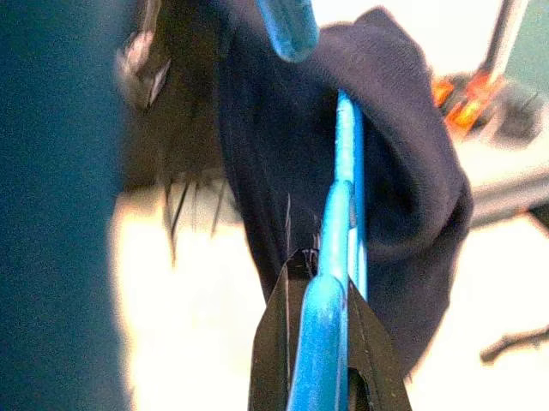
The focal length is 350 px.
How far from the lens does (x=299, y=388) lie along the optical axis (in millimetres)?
56

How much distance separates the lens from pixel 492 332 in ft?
2.866

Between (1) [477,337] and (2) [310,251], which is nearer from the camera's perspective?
(2) [310,251]

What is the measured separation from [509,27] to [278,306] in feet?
4.829

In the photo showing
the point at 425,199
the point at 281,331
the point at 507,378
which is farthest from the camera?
the point at 507,378

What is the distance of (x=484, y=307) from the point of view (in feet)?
3.016

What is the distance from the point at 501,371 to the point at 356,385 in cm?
98.9

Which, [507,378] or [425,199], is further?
[507,378]

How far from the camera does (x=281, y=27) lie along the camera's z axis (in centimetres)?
8.7

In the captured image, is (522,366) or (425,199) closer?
(425,199)

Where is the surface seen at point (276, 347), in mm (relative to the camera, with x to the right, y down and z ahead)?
(1, 28, 66)

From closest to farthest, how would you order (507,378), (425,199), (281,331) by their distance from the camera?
1. (281,331)
2. (425,199)
3. (507,378)

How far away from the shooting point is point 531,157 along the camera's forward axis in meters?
0.861

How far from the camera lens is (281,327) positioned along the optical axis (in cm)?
6.8

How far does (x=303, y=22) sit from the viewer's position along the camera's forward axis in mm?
88

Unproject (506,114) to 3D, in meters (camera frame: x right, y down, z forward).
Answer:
(0.630, -0.236, 0.925)

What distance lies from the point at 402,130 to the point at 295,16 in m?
0.046

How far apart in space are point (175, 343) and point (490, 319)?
33.43 inches

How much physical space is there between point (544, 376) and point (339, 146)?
3.325 feet

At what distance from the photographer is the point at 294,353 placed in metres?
0.064

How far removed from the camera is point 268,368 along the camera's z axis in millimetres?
63

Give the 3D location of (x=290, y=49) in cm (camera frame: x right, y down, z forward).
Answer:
(0.5, -4.0, 9.0)
